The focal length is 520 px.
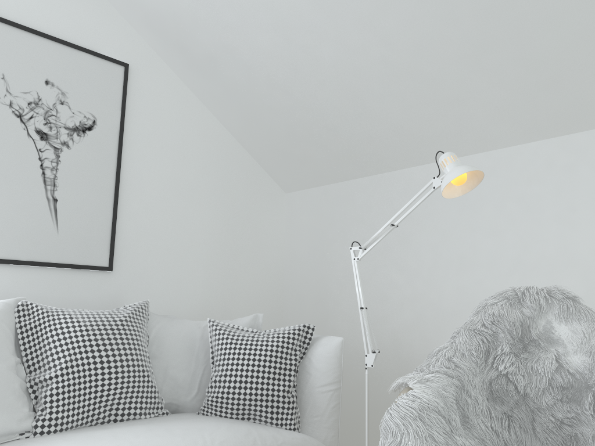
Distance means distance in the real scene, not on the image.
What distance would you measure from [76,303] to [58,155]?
0.69 m

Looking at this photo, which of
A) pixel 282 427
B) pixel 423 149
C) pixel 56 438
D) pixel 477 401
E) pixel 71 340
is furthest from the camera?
pixel 423 149

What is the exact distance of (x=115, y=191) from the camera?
8.34ft

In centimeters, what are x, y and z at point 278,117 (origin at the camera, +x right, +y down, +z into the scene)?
(-10, -58, 282)

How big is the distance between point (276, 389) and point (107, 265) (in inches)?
42.2

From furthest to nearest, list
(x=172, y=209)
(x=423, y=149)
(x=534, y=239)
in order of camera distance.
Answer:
(x=172, y=209) > (x=423, y=149) > (x=534, y=239)

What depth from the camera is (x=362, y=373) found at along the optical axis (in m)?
2.76

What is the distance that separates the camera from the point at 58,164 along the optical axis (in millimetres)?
2370

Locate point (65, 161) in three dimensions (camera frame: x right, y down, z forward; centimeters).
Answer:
(-108, -28, 239)

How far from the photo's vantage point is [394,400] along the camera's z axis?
2603mm

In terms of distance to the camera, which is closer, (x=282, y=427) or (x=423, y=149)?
(x=282, y=427)

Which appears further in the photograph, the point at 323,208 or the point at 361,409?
the point at 323,208

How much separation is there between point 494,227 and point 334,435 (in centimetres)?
116

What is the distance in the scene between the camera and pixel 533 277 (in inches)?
86.5

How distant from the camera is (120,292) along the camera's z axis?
8.28ft

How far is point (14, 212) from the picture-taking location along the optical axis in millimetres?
2217

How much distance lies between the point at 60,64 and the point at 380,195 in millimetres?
1728

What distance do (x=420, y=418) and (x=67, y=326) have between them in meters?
1.32

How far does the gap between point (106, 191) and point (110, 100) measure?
462 mm

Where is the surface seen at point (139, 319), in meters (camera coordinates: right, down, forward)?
(-0.64, 0.39, 2.09)

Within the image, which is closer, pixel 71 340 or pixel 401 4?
pixel 71 340

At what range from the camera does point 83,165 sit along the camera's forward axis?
245cm

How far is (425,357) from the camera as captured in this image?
251 cm
